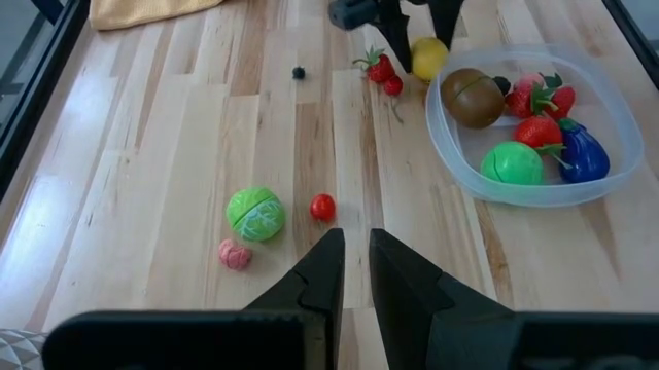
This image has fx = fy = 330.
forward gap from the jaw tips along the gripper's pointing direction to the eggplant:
18.9cm.
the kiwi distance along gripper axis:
22.8cm.
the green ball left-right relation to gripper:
Right.
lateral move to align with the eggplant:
Right 21.3cm.
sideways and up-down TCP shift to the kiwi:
Right 12.2cm and up 2.8cm.
